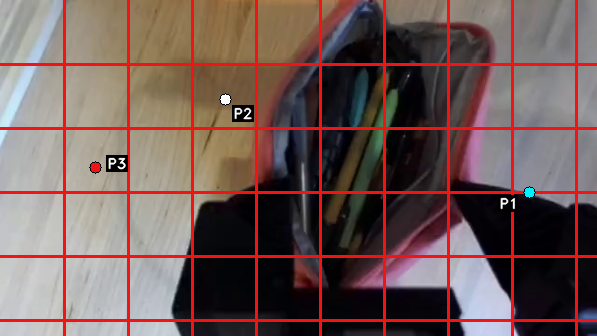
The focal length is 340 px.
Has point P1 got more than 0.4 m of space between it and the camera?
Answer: No
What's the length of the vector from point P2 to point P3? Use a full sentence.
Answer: The Euclidean distance from point P2 to point P3 measures 0.109 m.
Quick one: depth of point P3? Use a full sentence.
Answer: From the viewpoint of this photo, point P3 is 0.254 m away.
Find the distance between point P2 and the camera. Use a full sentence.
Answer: The depth of point P2 is 0.257 m.
